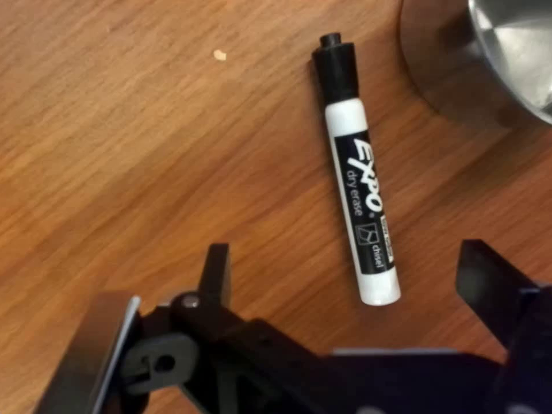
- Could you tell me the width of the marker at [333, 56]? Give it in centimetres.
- Approx. 1.7 cm.
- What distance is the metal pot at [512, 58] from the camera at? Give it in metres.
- Approx. 0.186 m.
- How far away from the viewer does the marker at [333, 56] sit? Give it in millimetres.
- Approx. 169 mm.
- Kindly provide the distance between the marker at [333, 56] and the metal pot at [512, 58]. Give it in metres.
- Approx. 0.083 m.
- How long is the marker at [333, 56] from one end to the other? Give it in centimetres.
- Approx. 11.8 cm.
